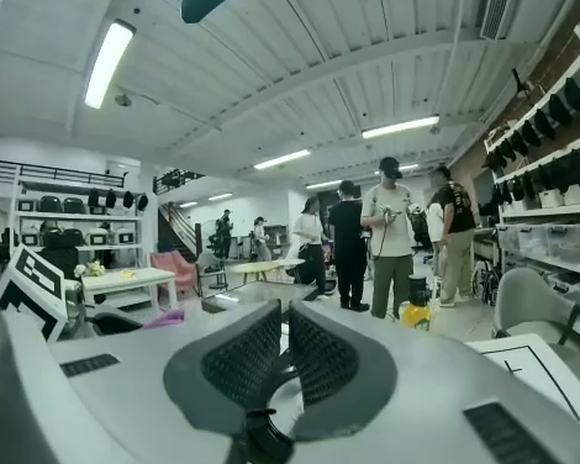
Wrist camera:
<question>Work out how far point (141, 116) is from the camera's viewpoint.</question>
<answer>6.6ft</answer>
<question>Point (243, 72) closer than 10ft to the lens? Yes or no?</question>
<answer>Yes</answer>
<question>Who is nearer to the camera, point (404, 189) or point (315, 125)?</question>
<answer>Point (404, 189)</answer>
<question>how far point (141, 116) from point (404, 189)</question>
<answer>12.0ft</answer>
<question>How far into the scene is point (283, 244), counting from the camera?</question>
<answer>16.9ft</answer>
